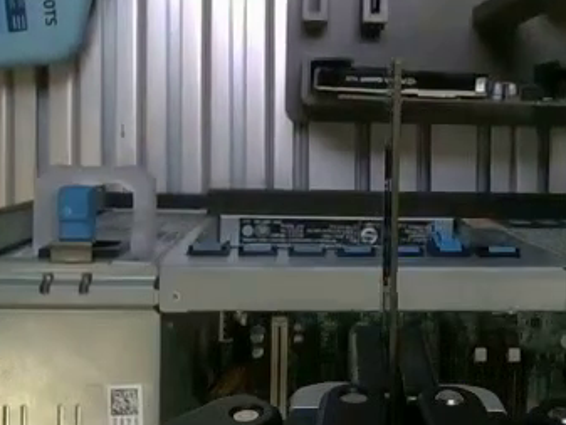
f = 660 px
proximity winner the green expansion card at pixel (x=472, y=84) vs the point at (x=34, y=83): The green expansion card at pixel (x=472, y=84)
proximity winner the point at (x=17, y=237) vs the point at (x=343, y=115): The point at (x=17, y=237)
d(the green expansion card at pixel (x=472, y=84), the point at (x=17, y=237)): 9.0in
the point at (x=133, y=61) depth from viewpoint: 16.1in
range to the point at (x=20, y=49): 15.0in
